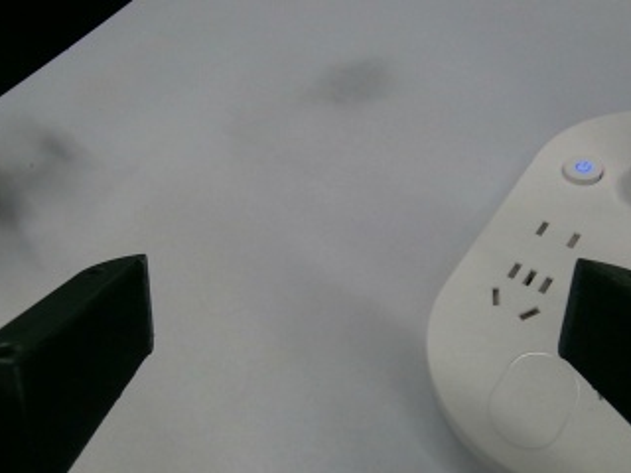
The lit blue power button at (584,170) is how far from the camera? 190 millimetres.
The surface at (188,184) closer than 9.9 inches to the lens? No.
